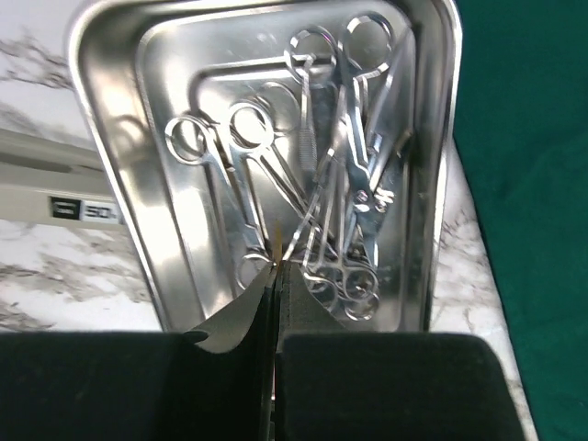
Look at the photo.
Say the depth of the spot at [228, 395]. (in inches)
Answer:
2.0 inches
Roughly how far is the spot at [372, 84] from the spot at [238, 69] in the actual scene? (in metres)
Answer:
0.069 metres
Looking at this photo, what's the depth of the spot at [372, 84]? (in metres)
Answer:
0.182 metres
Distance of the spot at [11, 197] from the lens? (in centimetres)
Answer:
18.1 centimetres
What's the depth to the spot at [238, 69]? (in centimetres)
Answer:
18.5 centimetres
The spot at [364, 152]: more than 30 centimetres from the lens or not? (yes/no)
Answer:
no
